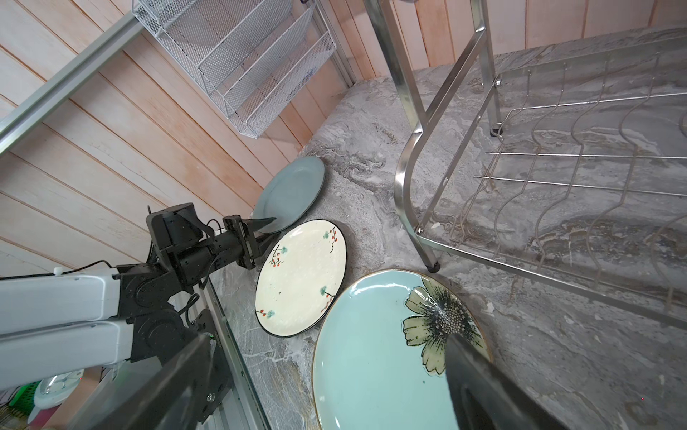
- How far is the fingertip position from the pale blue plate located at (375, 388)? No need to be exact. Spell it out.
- twenty-three centimetres
